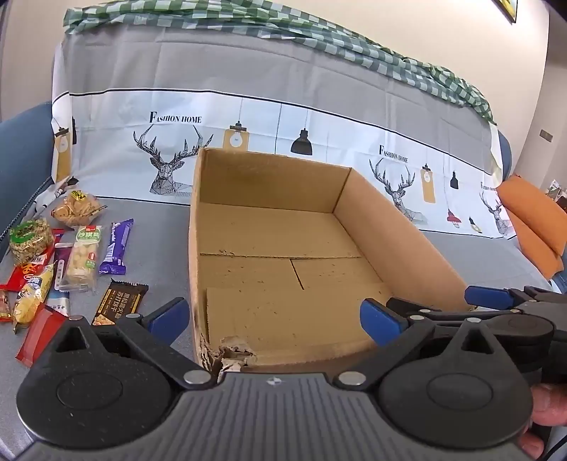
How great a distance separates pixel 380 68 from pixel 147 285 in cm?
80.5

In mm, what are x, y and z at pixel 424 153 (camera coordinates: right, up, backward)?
(498, 283, -759)

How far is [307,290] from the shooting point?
13.53 inches

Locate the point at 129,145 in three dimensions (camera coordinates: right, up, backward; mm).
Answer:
(-336, 209, -513)

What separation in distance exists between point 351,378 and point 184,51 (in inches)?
26.85

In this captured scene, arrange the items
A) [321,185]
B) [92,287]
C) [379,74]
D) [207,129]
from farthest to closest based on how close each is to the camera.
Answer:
[379,74], [207,129], [321,185], [92,287]

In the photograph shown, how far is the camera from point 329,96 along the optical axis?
626 millimetres

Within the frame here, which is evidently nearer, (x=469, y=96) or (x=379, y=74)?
(x=379, y=74)

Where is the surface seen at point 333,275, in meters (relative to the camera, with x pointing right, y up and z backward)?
(0.085, -0.057, -0.381)

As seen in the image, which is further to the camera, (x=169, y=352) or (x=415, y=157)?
(x=415, y=157)

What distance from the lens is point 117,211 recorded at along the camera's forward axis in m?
0.418

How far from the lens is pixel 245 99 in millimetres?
576

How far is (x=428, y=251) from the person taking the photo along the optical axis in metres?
0.306

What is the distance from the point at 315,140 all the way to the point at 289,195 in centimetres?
25.5

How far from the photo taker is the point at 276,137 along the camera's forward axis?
62.6cm

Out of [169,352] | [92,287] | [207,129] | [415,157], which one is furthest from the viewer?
[415,157]

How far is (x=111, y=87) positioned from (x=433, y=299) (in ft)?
2.455

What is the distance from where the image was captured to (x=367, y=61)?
60.9 cm

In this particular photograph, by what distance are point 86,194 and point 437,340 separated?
19.20 inches

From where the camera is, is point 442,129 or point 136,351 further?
point 442,129

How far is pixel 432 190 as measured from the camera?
0.772 metres

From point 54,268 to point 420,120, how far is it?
3.345 feet

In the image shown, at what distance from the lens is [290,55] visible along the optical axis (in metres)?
0.558
